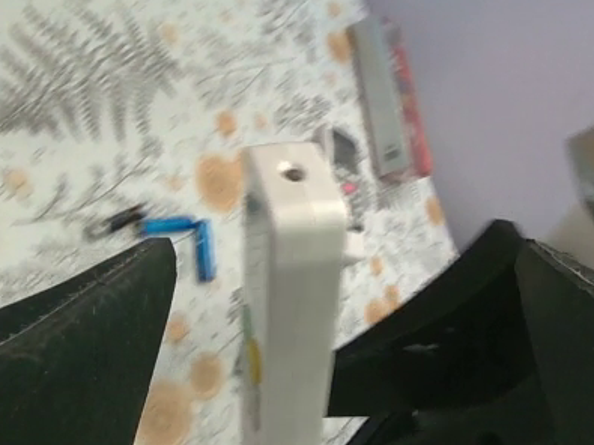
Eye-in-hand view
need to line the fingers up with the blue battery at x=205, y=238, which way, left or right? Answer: Left.
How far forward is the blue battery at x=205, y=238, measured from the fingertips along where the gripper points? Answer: 15.2 centimetres.
